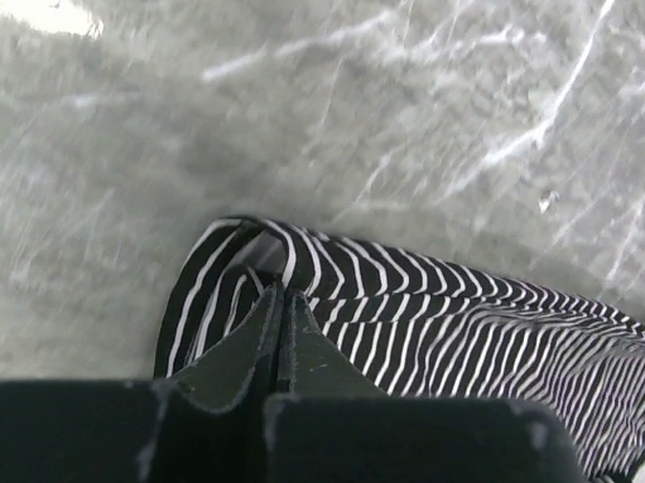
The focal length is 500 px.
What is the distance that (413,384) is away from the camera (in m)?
0.267

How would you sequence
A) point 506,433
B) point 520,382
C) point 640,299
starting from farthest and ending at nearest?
point 640,299, point 520,382, point 506,433

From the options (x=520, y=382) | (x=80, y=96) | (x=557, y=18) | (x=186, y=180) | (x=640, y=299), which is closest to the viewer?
(x=80, y=96)

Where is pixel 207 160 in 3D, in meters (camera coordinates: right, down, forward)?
(-0.043, -0.030, 0.182)

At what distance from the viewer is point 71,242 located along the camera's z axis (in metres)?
0.168

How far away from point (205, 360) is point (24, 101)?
0.375 feet

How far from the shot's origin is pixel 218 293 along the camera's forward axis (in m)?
0.191

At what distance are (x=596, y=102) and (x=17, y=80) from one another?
273mm

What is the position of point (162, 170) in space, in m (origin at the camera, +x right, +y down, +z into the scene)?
(-0.058, -0.025, 0.176)

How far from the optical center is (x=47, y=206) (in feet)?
0.531

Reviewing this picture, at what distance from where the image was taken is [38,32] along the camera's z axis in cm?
14.7

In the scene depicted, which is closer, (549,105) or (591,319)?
(549,105)

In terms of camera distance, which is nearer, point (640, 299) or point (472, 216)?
point (472, 216)

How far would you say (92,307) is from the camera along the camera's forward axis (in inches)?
7.02

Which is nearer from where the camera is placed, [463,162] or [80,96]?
[80,96]

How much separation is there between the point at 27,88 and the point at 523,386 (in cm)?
30.8

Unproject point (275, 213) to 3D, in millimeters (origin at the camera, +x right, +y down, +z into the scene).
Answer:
(-19, -11, 201)

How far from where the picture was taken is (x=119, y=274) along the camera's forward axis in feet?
0.589

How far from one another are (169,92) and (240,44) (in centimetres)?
3.1

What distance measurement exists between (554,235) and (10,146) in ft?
0.884

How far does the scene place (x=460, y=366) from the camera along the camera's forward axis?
0.923ft

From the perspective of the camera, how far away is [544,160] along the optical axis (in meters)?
0.264

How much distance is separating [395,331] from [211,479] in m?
0.202
